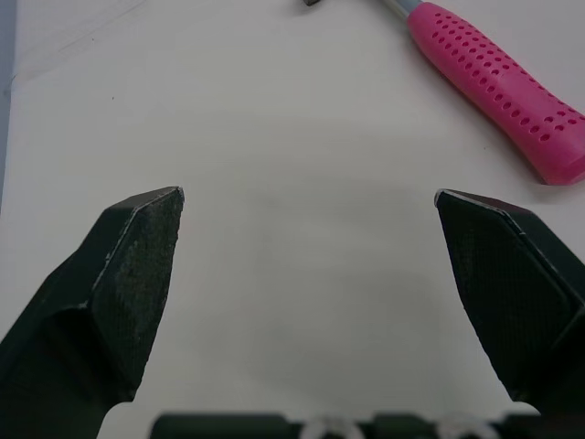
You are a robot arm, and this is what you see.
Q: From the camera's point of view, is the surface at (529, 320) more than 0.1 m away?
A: no
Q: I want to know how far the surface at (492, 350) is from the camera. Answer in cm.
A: 7.2 cm
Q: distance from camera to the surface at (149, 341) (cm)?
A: 7.4 cm
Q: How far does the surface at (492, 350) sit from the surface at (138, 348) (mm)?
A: 71 mm
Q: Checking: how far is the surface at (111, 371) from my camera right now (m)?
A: 0.061 m
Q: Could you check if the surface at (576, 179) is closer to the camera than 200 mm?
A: yes
